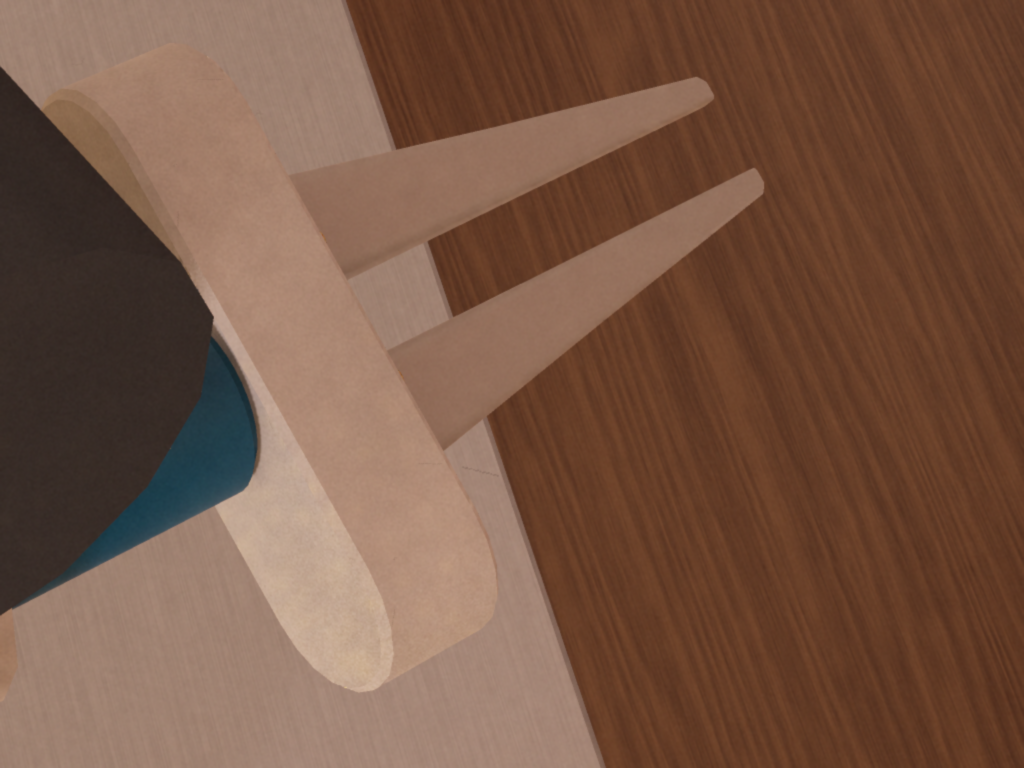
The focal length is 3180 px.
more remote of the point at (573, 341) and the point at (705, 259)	The point at (705, 259)
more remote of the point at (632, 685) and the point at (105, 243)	The point at (632, 685)
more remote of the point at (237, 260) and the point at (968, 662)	The point at (968, 662)
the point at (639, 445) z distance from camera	1.95 metres
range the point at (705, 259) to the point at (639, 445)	0.15 metres
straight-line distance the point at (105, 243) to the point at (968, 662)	1.42 metres
